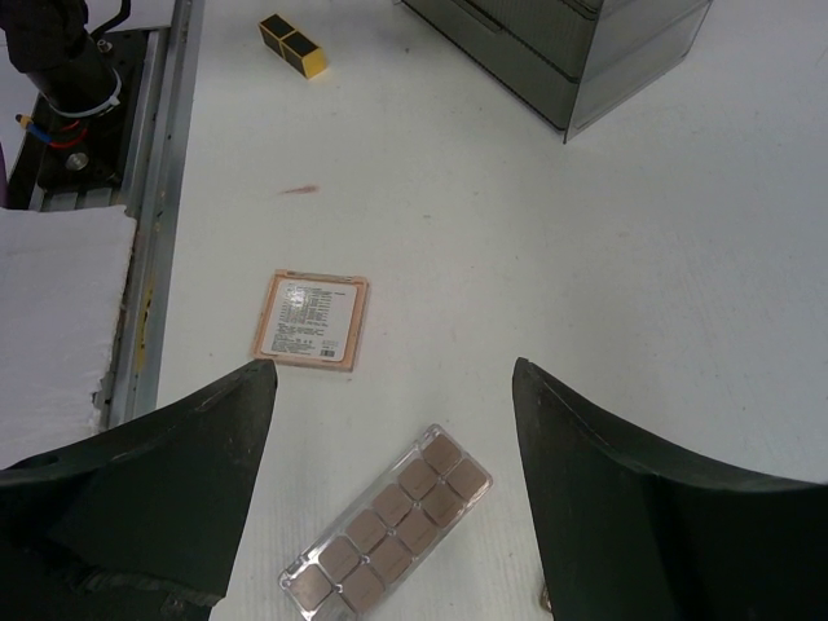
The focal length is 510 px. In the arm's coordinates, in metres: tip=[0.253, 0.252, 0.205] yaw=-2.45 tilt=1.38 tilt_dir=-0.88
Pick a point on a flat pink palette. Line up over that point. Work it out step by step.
Flat pink palette: pixel (311, 320)
Where the gripper would land: (410, 482)
Error right in the picture ~ -0.071 m
Error up in the picture ~ 0.110 m
Picture right, in the arm's axes = (cos(yaw), sin(yaw)) = (cos(-2.45), sin(-2.45)) = (-0.770, -0.638)
Picture up, in the arm's axes = (-sin(yaw), cos(yaw)) = (0.638, -0.770)
Move = error right * picture right + error up * picture up = -0.071 * (-0.770, -0.638) + 0.110 * (0.638, -0.770) = (0.125, -0.039) m
Goal = tip + move = (0.253, 0.252) + (0.125, -0.039) = (0.378, 0.213) m
Length of the move = sqrt(0.125**2 + (-0.039)**2) = 0.131 m
Lined up before the move (within 0.02 m)? 0.131 >= 0.02, so no
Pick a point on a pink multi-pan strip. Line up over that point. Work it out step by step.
Pink multi-pan strip: pixel (388, 524)
Where the gripper would land: (410, 482)
Error right in the picture ~ -0.012 m
Error up in the picture ~ -0.024 m
Picture right, in the arm's axes = (cos(yaw), sin(yaw)) = (cos(-2.45), sin(-2.45)) = (-0.770, -0.638)
Picture up, in the arm's axes = (-sin(yaw), cos(yaw)) = (0.638, -0.770)
Move = error right * picture right + error up * picture up = -0.012 * (-0.770, -0.638) + (-0.024) * (0.638, -0.770) = (-0.006, 0.026) m
Goal = tip + move = (0.253, 0.252) + (-0.006, 0.026) = (0.247, 0.278) m
Length of the move = sqrt((-0.006)**2 + 0.026**2) = 0.027 m
Lined up before the move (within 0.02 m)? 0.027 >= 0.02, so no
